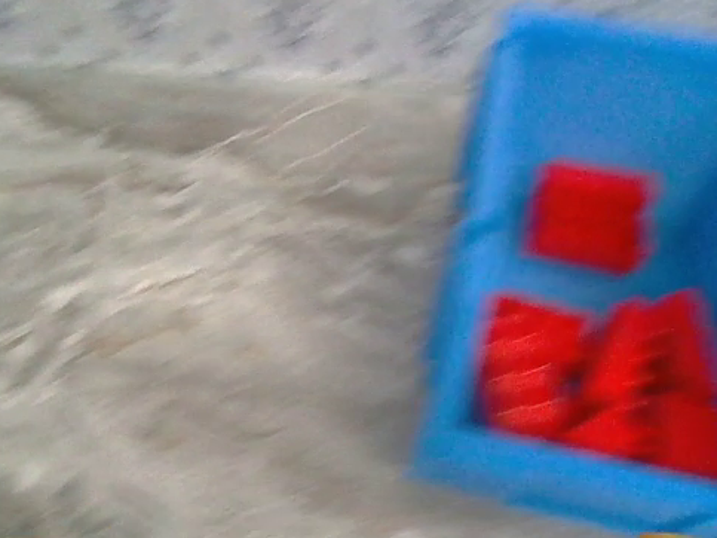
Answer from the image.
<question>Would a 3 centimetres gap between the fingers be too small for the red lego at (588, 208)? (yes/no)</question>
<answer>yes</answer>
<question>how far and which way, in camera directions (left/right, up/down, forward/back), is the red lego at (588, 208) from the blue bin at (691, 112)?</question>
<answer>left by 4.0 centimetres, then down by 4.3 centimetres, then forward by 3.4 centimetres</answer>
